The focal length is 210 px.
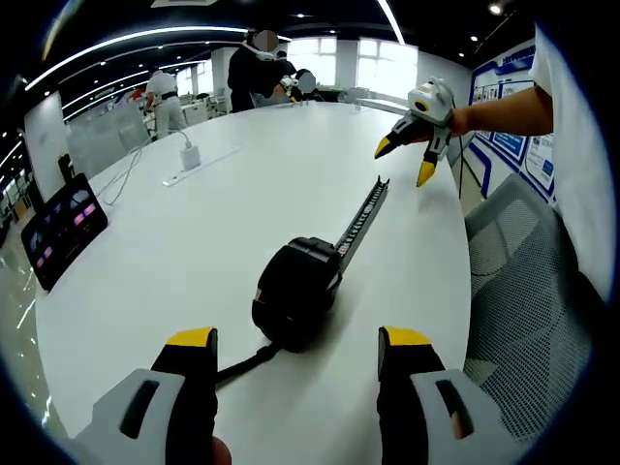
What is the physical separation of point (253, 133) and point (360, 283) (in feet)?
2.140

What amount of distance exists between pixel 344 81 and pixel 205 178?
561.2 centimetres

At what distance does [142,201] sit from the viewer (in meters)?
0.333

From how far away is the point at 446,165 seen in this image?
55.4cm

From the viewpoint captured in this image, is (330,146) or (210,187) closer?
(210,187)

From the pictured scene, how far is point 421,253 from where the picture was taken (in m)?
0.253

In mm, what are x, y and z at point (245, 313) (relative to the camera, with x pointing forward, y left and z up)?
(187, 58, -77)

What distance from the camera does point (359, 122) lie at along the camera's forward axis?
2.922 feet

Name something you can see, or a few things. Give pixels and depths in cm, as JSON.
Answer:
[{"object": "case", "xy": [299, 289], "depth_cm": 12.4}]

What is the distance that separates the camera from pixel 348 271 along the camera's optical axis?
0.753ft

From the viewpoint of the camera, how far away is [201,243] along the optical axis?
0.253 m

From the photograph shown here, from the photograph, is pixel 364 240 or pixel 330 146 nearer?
pixel 364 240

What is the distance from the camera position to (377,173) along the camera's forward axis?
0.429m

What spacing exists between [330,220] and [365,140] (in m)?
0.483

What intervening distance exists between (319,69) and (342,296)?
6143 millimetres

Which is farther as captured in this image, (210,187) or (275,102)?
(275,102)

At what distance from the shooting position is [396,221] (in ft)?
0.994

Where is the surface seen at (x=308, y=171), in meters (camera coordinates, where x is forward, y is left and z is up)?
(0.415, -0.009, 0.133)
